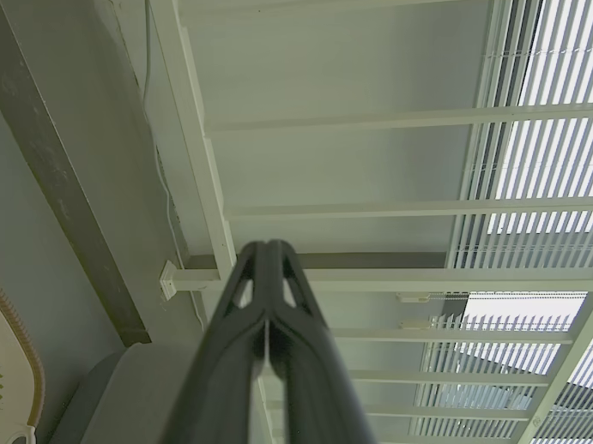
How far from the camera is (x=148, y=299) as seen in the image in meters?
0.90

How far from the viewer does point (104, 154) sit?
2.391 feet

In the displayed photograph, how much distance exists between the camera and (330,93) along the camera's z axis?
909 mm

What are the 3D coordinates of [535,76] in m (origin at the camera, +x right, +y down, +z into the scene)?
(0.434, -0.265, 0.803)

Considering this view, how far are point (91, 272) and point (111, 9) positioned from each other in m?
0.50

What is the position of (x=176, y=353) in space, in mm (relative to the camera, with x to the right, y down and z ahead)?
(-209, 231, 710)

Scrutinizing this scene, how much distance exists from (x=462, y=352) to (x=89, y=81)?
3.615 feet

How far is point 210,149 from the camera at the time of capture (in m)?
0.77

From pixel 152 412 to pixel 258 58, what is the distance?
2.274ft

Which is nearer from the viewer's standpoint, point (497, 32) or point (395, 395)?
point (497, 32)

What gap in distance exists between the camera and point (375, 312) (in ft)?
3.81

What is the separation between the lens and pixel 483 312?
109.3 centimetres

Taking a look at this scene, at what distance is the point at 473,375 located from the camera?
1180 mm

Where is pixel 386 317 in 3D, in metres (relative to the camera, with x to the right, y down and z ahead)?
(0.243, 0.260, 1.163)

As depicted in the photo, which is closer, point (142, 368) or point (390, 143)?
point (142, 368)

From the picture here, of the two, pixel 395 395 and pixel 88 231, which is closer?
pixel 88 231

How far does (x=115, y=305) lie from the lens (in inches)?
32.66

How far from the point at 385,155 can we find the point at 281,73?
0.30 meters

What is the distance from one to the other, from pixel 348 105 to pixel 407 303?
1.674 ft

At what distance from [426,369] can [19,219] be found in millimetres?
1089

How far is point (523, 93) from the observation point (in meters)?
0.82
